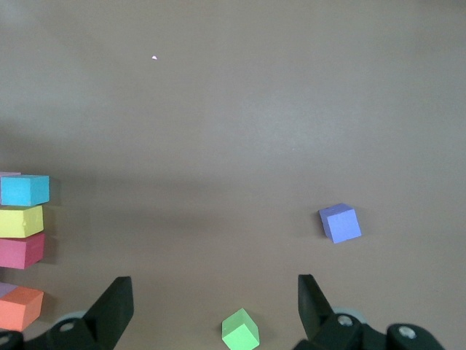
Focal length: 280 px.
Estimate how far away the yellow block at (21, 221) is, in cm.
58.7
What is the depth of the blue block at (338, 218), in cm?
59.2
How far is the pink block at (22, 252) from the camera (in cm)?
59.7
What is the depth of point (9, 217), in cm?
57.7
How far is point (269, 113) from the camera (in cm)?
60.8
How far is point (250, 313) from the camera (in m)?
0.655
